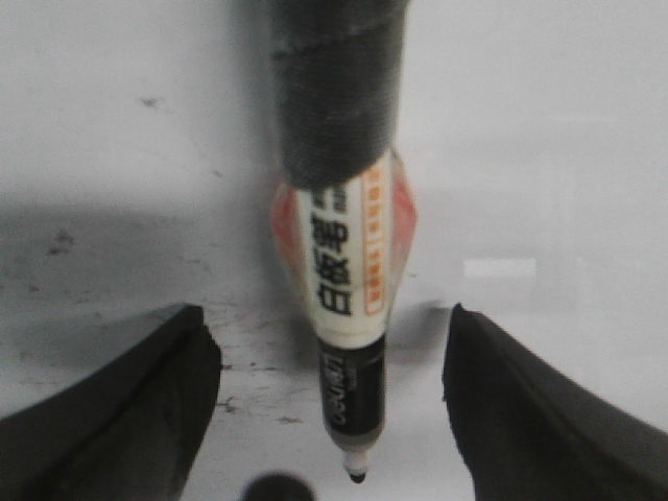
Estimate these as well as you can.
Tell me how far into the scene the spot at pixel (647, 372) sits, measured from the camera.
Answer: about 0.15 metres
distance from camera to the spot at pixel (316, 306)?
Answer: about 0.09 metres
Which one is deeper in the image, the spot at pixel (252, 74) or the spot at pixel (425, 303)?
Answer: the spot at pixel (425, 303)
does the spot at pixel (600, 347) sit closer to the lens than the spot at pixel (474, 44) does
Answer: no
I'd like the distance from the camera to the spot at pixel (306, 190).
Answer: about 0.08 metres
